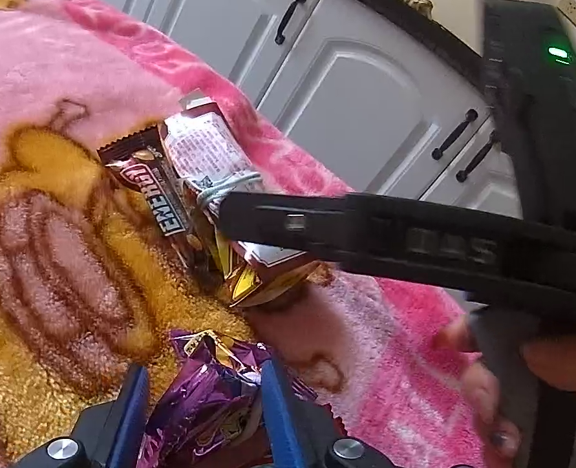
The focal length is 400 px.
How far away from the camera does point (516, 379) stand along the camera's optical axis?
0.402 ft

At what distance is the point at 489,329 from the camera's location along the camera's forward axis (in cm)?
13.1

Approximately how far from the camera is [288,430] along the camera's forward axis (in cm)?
8.5

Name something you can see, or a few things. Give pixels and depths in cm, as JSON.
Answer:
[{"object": "crinkled purple foil wrapper", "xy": [201, 413], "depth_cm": 10.4}]

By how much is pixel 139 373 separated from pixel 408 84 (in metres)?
0.746

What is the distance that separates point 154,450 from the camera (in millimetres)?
94

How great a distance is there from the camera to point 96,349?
125 millimetres

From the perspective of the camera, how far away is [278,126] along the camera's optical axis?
86.8cm

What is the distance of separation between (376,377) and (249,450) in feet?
0.323

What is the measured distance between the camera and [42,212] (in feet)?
0.495

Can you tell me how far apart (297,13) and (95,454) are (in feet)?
2.780

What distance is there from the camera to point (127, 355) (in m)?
0.131

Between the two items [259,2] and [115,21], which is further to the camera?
[259,2]

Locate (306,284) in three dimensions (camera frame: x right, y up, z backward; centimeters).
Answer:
(1.0, -2.7, -21.5)

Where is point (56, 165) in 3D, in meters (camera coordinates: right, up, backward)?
(-0.114, 0.038, -0.174)

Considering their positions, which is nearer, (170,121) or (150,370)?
(150,370)

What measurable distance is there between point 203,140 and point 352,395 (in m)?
0.150

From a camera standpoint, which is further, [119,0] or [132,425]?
[119,0]
